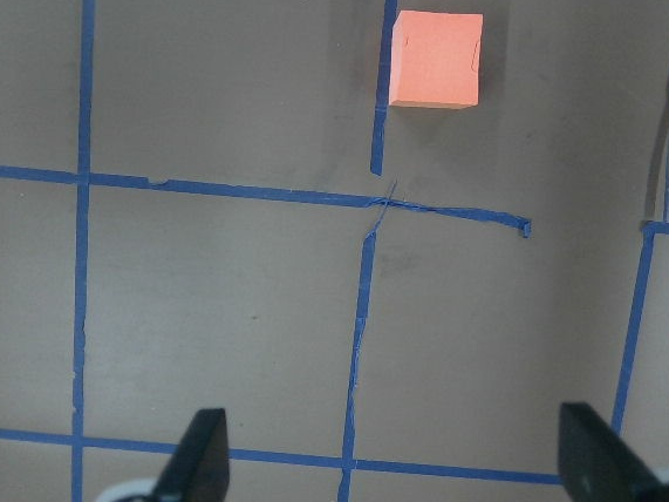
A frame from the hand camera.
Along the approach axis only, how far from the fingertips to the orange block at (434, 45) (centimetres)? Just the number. 24.1
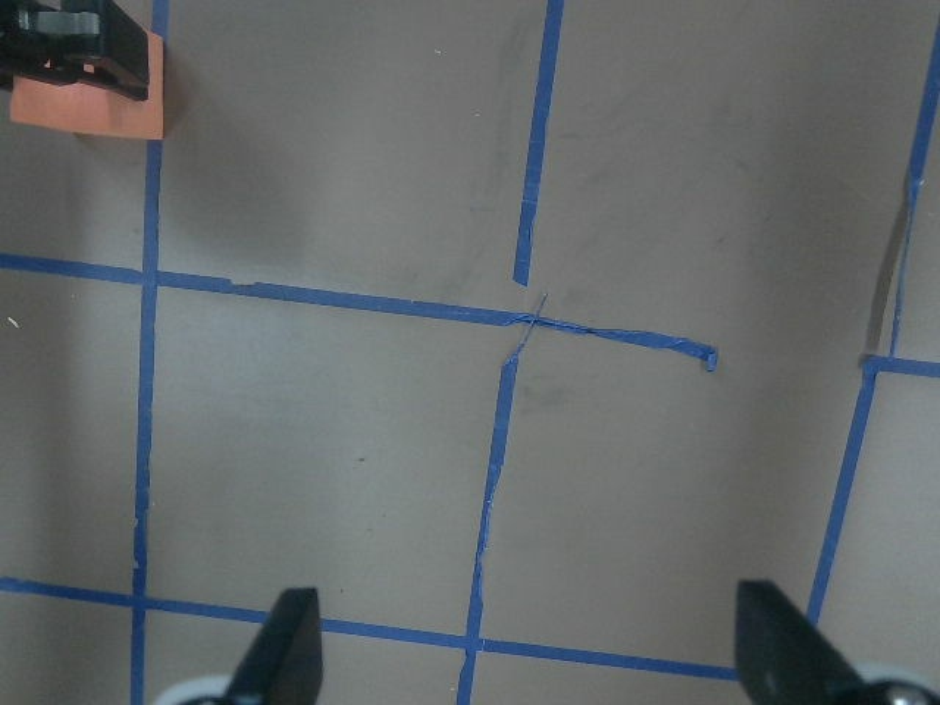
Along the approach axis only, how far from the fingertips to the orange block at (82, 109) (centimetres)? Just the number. 23.2
